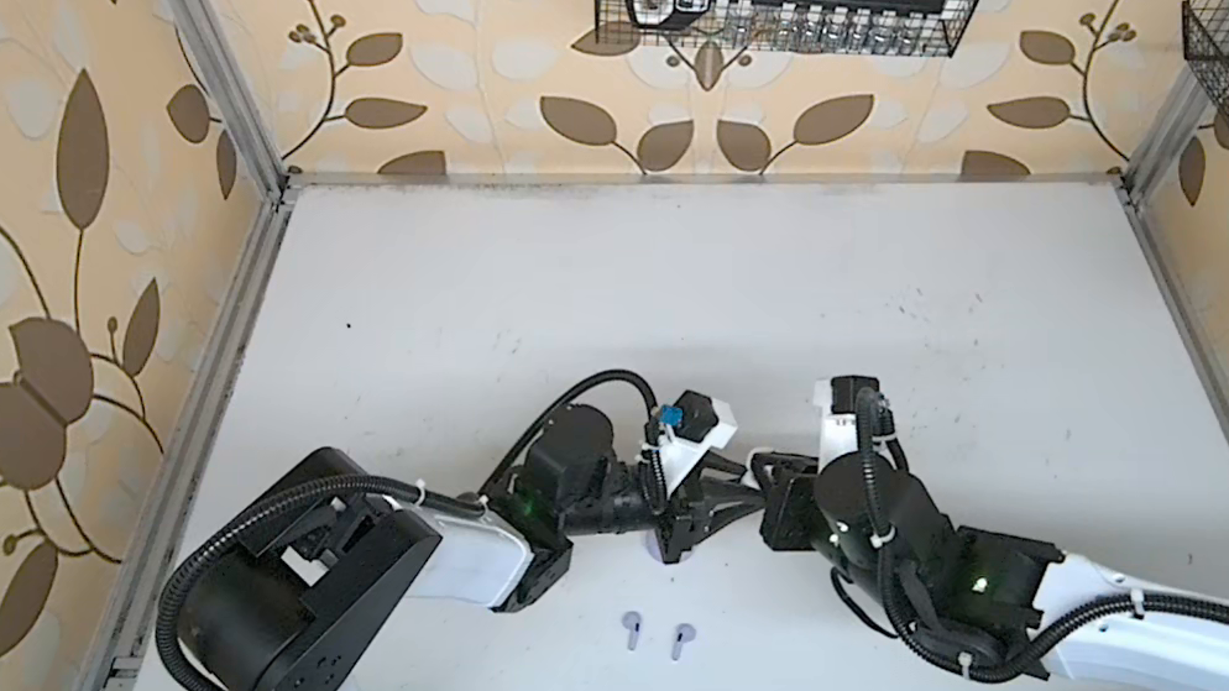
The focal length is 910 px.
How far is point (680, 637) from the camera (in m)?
0.843
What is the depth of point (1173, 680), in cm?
50.9
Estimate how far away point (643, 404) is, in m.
0.751
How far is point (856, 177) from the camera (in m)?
1.246
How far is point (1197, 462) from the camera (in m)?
0.962
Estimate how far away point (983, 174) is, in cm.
125.8
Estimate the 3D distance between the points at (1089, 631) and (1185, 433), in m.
0.559
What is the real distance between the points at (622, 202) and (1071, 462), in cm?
62.4
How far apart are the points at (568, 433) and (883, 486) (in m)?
0.243
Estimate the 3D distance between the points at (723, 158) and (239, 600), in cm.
89.6
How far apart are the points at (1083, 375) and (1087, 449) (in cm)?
9.8
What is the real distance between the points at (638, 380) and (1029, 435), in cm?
47.6
